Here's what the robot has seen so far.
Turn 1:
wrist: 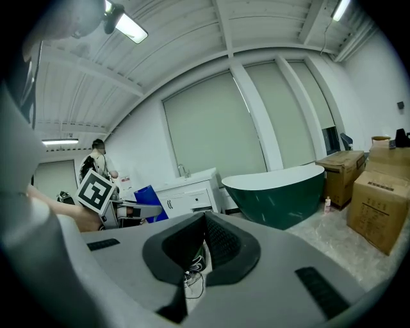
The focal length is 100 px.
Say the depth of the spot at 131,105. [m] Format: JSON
{"result_m": 1.69}

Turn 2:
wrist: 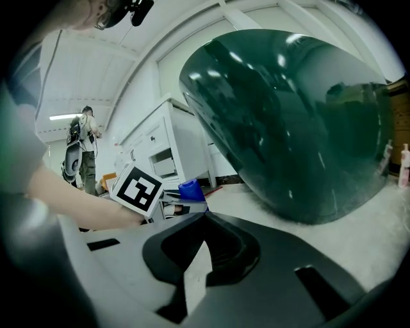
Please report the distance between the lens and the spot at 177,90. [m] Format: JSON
{"result_m": 1.18}

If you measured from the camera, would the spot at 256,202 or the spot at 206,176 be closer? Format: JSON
{"result": "spot at 256,202"}

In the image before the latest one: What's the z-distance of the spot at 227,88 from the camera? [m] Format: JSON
{"result_m": 1.45}

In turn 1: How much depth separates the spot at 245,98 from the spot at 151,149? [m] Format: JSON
{"result_m": 0.43}

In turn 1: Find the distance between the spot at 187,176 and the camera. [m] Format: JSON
{"result_m": 1.57}

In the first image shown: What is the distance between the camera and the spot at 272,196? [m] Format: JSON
{"result_m": 0.69}

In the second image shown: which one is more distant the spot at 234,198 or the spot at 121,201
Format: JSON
{"result": "spot at 234,198"}

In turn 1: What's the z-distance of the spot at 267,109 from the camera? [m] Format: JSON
{"result_m": 1.32}

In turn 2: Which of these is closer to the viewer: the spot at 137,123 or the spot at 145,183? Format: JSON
{"result": "spot at 145,183"}

